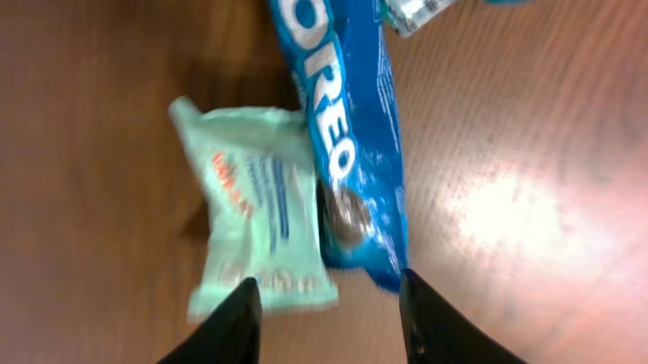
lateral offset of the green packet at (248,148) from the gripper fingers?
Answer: Around 1.3 inches to the left.
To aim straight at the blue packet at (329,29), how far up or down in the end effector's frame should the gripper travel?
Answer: It's 2.8 inches up.
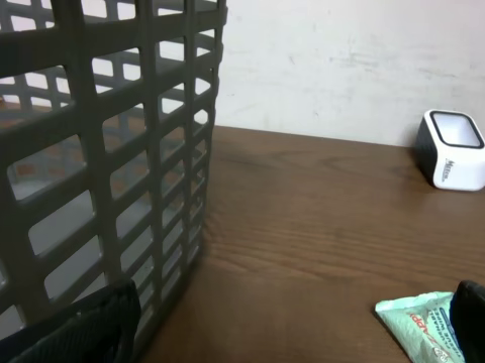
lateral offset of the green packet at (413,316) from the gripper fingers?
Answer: Around 4.0 inches to the right.
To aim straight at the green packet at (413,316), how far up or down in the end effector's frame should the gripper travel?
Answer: It's 5.7 inches down.
